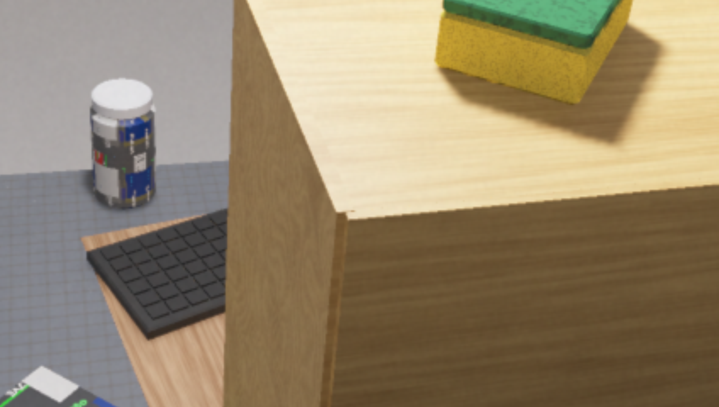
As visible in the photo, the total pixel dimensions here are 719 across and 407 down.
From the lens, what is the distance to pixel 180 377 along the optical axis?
987mm

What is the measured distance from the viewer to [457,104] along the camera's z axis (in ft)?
1.34

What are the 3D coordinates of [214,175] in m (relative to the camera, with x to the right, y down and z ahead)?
(-0.155, -0.030, 1.239)

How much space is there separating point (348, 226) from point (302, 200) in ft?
0.16

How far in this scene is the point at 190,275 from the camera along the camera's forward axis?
1.07 meters

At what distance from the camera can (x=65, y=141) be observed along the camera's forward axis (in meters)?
2.42

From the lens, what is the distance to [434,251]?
1.192 feet

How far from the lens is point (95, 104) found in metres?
1.11

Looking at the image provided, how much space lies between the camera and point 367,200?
1.165 ft

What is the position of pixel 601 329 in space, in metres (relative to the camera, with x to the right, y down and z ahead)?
(0.086, 0.045, 0.406)

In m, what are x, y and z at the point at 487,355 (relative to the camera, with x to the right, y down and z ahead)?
(0.045, 0.053, 0.398)

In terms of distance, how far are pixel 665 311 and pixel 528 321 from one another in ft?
0.18

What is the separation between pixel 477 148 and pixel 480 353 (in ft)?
0.23

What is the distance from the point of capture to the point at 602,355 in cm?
41.5

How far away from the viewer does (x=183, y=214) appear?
1.18 m
